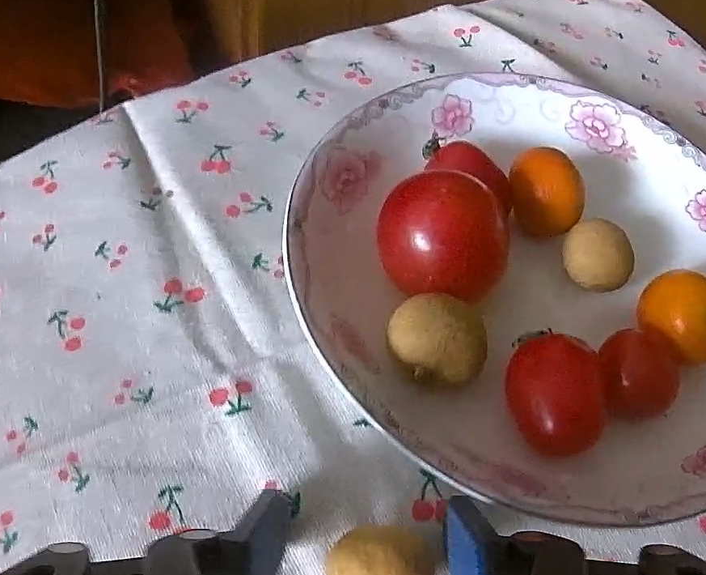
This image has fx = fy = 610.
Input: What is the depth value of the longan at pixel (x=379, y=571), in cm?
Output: Depth: 13.3cm.
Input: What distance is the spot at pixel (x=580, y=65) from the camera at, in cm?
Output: 30.4cm from the camera.
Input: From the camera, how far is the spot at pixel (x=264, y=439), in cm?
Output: The camera is 17.3cm from the spot at pixel (x=264, y=439).
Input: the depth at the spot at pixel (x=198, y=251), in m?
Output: 0.215m.
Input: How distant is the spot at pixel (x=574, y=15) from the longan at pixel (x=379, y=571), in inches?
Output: About 13.3in.
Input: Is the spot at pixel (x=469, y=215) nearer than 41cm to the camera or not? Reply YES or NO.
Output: YES
